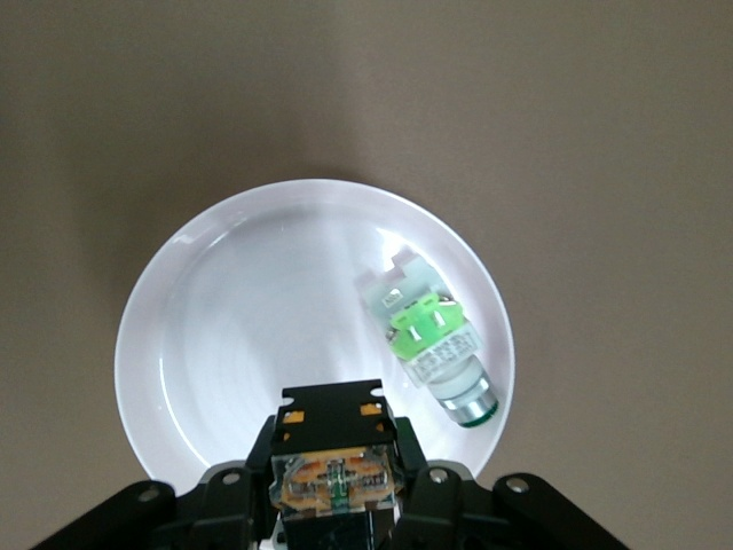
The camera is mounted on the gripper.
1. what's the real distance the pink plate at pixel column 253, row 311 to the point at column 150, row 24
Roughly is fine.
13cm
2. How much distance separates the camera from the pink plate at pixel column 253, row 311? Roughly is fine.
21cm
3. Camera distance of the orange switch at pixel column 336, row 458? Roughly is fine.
11cm
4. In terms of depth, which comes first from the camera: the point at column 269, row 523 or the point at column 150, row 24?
the point at column 269, row 523
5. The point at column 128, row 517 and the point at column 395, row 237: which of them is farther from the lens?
the point at column 395, row 237
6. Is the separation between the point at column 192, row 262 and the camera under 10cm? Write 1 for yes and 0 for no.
0
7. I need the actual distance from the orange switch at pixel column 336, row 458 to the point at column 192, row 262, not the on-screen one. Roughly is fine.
12cm
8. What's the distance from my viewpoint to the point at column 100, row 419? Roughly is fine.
22cm
